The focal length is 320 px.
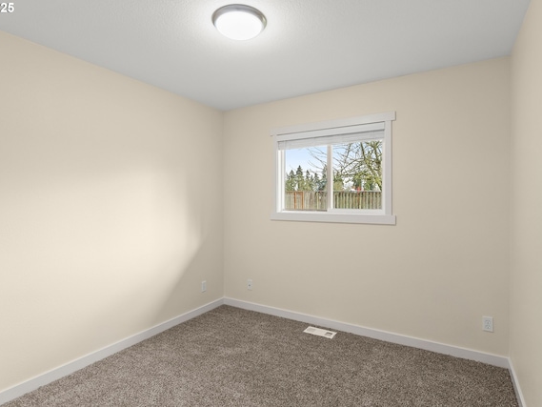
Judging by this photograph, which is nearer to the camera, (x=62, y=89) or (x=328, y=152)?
(x=62, y=89)

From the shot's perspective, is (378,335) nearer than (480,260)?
No

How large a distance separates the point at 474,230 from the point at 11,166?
3.48 m

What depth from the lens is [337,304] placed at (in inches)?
128

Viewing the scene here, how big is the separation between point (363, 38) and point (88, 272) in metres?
2.78

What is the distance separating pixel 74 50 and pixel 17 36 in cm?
33

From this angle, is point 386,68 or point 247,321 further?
point 247,321

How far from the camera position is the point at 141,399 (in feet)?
7.04

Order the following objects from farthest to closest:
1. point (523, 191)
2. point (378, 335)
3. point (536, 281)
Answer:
point (378, 335) > point (523, 191) > point (536, 281)

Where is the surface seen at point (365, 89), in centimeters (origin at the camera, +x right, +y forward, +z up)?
(92, 307, 111)

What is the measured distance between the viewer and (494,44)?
2.26 metres

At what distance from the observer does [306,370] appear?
248cm

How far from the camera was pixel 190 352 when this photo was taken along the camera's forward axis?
280 cm

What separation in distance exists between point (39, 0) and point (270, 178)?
96.6 inches

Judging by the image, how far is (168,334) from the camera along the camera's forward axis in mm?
3186

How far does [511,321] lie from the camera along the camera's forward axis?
2.42 metres

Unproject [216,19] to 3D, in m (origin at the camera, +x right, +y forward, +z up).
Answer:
(-0.33, 1.95, 1.13)

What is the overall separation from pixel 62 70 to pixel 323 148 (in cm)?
245

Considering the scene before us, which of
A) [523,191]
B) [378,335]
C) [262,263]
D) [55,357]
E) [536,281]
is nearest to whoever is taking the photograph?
[536,281]

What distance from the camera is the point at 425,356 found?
2.66 m

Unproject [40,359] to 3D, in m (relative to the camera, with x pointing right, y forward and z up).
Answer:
(-1.67, 2.32, -1.13)

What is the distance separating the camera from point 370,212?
125 inches

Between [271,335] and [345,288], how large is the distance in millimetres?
869
